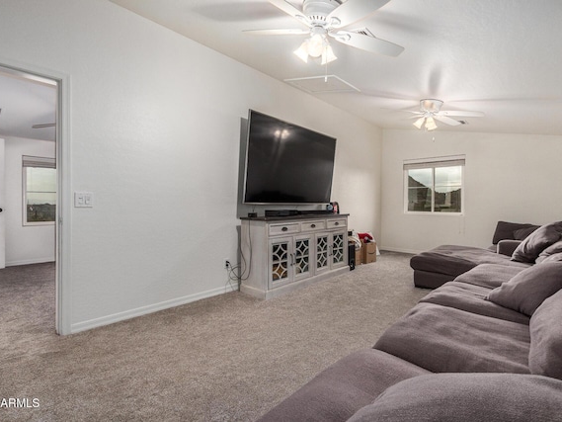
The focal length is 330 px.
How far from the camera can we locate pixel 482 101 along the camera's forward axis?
12.7 feet

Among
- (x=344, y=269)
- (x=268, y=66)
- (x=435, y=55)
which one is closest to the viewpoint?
(x=435, y=55)

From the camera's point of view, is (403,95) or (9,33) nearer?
(9,33)

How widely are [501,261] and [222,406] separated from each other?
10.7ft

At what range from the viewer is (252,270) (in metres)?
3.71

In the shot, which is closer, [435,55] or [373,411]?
[373,411]

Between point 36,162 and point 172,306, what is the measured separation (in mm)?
4572

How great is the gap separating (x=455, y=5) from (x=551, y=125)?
3.45 meters

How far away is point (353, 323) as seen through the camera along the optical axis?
2818mm

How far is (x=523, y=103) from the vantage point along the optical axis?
365 cm

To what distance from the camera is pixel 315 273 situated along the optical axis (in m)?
4.21

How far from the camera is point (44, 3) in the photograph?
7.97ft

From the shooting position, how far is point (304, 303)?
3354 mm

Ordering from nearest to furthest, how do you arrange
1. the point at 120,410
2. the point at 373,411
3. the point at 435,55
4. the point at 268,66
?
the point at 373,411 → the point at 120,410 → the point at 435,55 → the point at 268,66

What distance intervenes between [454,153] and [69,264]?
19.9 feet

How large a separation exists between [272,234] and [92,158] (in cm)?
181

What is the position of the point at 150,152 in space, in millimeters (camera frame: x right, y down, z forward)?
(-1188, -531, 3062)

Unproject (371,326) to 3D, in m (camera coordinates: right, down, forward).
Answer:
(0.75, 0.96, 2.75)

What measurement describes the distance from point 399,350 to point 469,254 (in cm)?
331

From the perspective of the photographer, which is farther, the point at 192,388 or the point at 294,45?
the point at 294,45

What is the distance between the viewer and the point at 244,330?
8.73 feet

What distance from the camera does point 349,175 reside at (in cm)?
584

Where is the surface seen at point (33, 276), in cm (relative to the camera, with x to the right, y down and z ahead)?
(-342, 90, 466)
